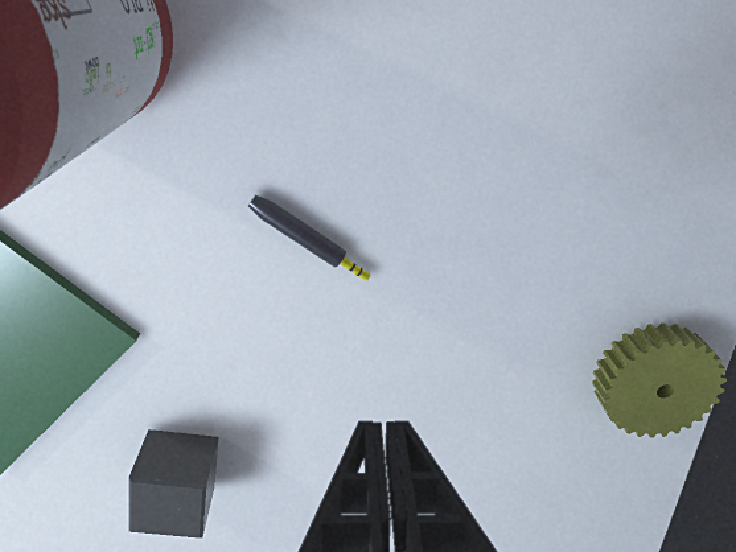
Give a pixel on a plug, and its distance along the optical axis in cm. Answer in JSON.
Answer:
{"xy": [304, 235], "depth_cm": 22.6}

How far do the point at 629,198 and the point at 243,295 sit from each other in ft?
0.509

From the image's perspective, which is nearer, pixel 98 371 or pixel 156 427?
pixel 98 371

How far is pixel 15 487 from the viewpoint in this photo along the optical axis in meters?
0.285

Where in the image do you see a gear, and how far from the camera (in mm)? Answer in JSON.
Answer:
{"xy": [658, 380], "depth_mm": 256}

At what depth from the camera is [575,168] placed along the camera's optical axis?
0.228 m

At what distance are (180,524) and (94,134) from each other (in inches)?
6.98

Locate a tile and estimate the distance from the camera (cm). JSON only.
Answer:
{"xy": [7, 346], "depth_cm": 24.4}

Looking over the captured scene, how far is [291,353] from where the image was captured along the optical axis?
25.9 centimetres

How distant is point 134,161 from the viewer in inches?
8.60

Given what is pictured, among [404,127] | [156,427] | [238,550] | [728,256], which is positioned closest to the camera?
[404,127]

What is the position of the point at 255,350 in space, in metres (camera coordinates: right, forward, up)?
(-0.048, 0.257, -0.032)

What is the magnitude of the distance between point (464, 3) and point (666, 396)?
180 mm

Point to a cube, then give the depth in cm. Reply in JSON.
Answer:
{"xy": [172, 483], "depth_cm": 24.7}

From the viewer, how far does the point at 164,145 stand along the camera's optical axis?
216 mm

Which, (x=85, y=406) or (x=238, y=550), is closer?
(x=85, y=406)

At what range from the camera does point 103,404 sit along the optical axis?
0.266 metres

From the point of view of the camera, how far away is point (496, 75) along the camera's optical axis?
212 mm

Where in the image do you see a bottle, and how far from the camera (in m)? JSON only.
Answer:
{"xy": [31, 71], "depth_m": 0.106}

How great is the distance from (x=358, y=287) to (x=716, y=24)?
0.155 metres

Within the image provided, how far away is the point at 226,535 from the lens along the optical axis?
1.002ft

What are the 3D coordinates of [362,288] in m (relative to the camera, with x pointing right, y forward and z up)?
(-0.002, 0.246, -0.005)
